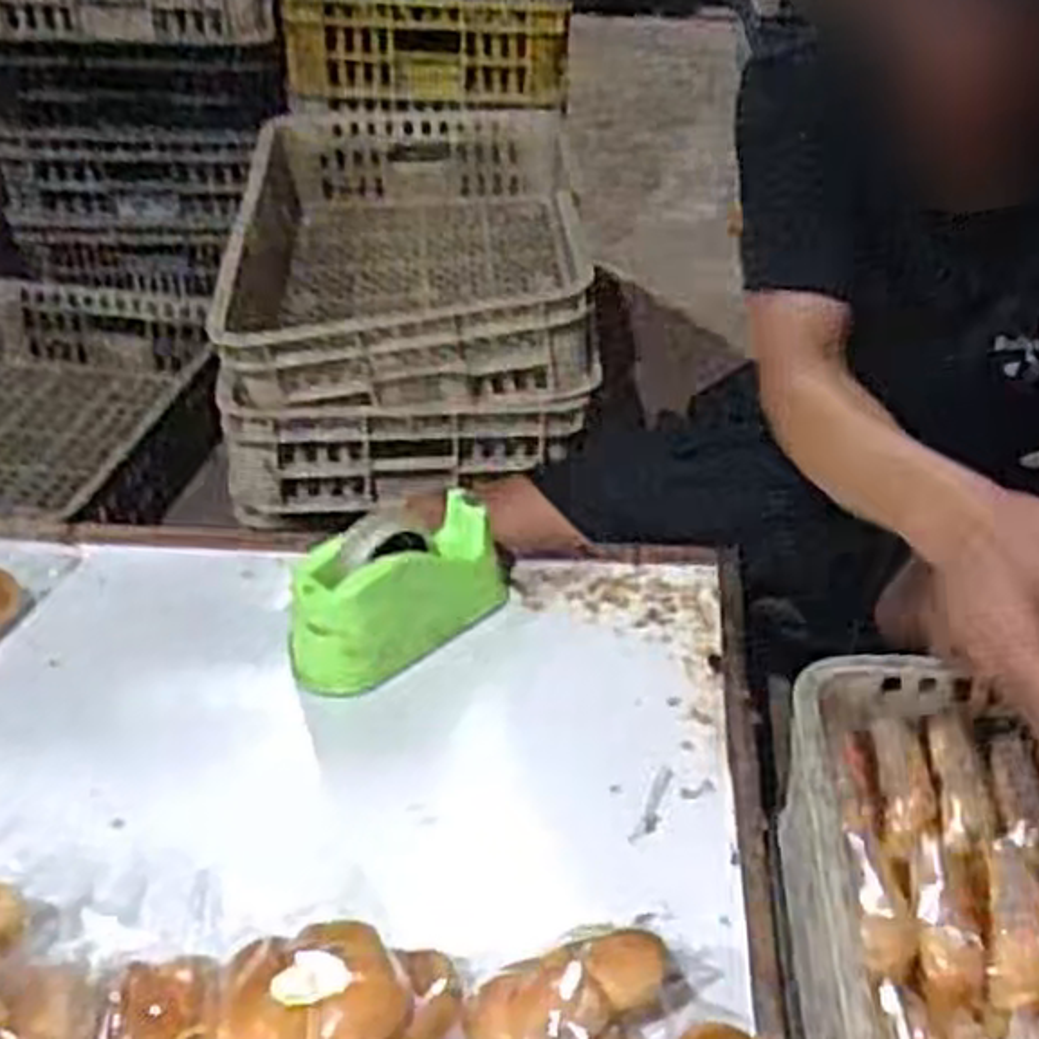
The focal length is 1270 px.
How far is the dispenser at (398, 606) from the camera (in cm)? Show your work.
Endpoints: (289, 654), (491, 534)
Physical span ≈ 20.5 cm
Apparent span = √((491 - 289)² + (654 - 534)²) = 235 px
Distance = focal length × physical span / apparent span = 1270 × 20.5 / 235 = 110.8 cm
